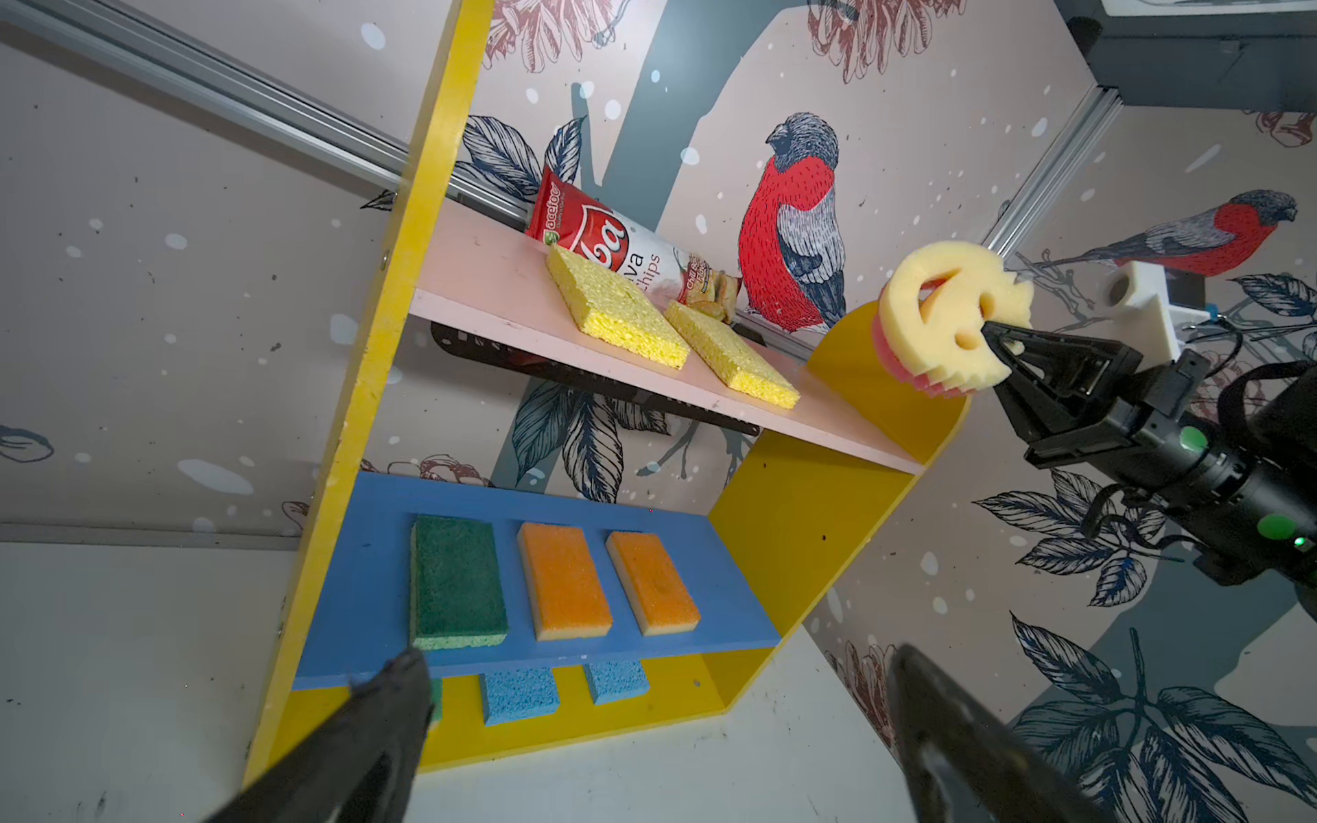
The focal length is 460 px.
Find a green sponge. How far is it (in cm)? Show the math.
Pixel: (459, 615)
Endpoints: (459, 518), (459, 647)
Span in the image = 647 − 518 = 129 px
Actual span ≈ 11.3 cm
Distance from the camera = focal length × actual span ÷ span in the image = 460 × 11.3 ÷ 129 = 40.3 cm
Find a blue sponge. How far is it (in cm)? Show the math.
Pixel: (518, 695)
Endpoints: (482, 700), (556, 687)
Span in the image = √((556 − 482)² + (700 − 687)²) = 75 px
Actual span ≈ 7.6 cm
Distance from the camera = focal length × actual span ÷ span in the image = 460 × 7.6 ÷ 75 = 46.6 cm
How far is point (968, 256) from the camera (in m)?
0.328
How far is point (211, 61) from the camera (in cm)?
32.3
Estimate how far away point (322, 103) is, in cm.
36.0
